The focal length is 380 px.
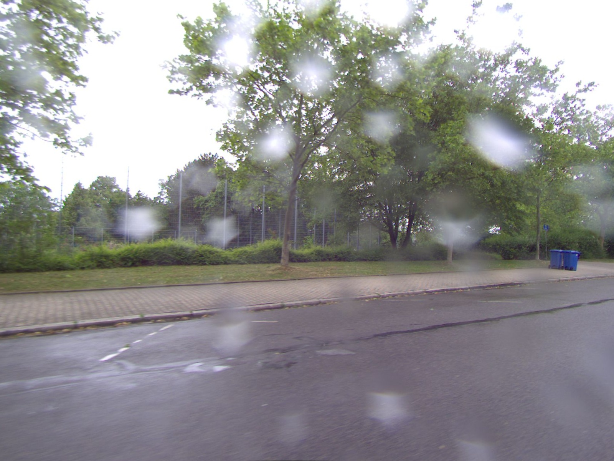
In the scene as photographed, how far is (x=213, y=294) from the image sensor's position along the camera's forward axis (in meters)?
9.19

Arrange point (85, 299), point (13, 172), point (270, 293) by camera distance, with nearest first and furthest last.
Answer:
1. point (85, 299)
2. point (270, 293)
3. point (13, 172)

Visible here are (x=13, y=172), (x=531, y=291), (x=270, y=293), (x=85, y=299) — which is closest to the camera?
(x=85, y=299)

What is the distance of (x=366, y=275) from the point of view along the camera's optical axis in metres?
14.1

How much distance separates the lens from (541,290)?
39.2 feet

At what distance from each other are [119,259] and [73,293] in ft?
18.4

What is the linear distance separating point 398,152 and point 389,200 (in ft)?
10.9

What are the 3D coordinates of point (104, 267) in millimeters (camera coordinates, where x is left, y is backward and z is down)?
(6770, -12420, 1179)

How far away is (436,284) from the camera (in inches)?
492

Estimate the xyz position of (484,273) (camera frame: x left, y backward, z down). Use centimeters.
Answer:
(-773, -1674, 179)

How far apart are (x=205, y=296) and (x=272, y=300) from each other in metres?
1.63

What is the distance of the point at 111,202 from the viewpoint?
43.5 metres

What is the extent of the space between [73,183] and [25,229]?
140 feet

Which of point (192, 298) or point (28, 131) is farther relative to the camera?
point (28, 131)

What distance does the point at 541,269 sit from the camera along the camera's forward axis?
63.2 feet

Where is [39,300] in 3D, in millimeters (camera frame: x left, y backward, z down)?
(5559, -7664, 1397)

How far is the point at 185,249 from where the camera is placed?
49.9 ft

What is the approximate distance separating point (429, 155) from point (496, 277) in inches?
311

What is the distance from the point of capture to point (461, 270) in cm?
1744

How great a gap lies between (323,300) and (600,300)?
22.6ft

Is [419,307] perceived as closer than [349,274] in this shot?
Yes

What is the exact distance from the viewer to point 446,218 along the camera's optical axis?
23611mm

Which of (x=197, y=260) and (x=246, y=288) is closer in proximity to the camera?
(x=246, y=288)
